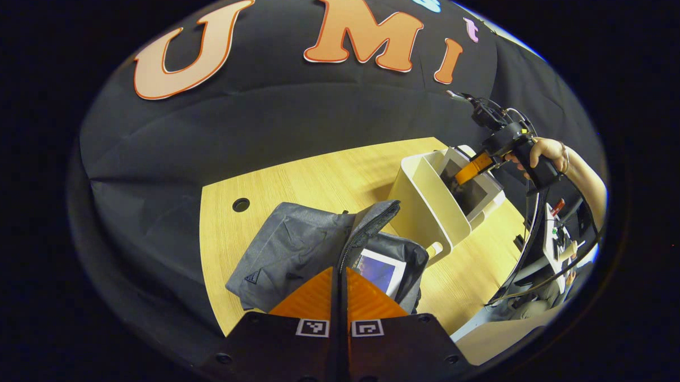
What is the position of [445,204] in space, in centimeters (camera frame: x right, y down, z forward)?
(26.6, 3.6, 39.8)

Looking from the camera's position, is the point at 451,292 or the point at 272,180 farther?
the point at 272,180

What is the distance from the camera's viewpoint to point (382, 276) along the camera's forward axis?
0.330 metres

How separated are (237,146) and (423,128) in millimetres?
829

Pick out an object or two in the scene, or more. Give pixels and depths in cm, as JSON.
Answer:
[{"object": "wooden counter", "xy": [314, 178], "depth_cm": 59.1}, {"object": "grey schoolbag", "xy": [297, 246], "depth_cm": 38.1}, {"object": "blue cover", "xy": [378, 271], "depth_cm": 33.9}]

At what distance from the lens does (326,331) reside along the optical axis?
5.6 centimetres

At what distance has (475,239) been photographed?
17.50 inches

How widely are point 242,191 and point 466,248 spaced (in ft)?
2.420

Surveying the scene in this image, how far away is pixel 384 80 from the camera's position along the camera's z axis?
48.4 centimetres

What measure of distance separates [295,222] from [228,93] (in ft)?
1.349

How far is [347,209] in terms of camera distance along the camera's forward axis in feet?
1.689

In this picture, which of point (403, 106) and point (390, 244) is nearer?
point (390, 244)

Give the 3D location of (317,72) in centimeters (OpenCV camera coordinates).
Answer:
(-5.5, -36.0, 37.9)

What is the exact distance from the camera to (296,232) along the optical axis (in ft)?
1.341

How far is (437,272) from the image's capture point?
37.1cm

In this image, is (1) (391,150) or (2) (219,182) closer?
(2) (219,182)

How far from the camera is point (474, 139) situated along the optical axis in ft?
3.223

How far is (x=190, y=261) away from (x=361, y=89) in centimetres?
81.3
